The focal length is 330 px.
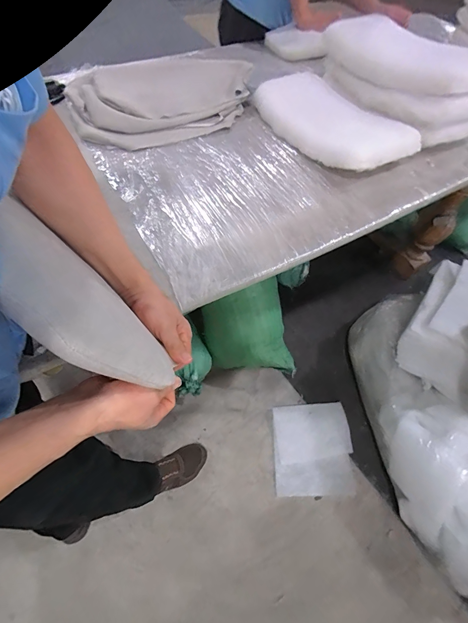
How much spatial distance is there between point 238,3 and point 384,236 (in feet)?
3.83

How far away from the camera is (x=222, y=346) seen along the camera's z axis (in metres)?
1.13

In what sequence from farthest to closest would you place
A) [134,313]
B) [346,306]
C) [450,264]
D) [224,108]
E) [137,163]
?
[346,306] > [450,264] > [224,108] > [137,163] > [134,313]

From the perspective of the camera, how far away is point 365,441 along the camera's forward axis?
3.803 ft

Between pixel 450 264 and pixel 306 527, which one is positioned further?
pixel 450 264

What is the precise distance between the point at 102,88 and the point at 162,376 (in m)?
0.86

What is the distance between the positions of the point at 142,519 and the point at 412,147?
1.26 meters

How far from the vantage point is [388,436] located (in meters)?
0.97

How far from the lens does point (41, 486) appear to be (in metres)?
0.48

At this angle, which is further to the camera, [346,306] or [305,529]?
[346,306]

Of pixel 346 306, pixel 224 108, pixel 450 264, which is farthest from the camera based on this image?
pixel 346 306

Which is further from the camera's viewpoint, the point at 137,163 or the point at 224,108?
the point at 224,108

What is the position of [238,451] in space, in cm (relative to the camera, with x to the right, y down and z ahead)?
(1.5, 48.9, 114.4)

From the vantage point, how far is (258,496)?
106.1 centimetres

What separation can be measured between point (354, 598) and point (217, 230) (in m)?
1.06

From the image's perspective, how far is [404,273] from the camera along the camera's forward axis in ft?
5.22

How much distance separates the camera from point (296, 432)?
44.98 inches

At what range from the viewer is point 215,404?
1.23 meters

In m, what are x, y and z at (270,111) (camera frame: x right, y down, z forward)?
(0.100, -0.553, 0.904)

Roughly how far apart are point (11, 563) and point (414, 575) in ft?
3.77

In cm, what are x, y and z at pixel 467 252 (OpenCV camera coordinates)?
(121.1, -30.8, 169.8)

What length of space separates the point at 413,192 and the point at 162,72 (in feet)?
2.65

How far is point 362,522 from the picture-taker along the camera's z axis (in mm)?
1021
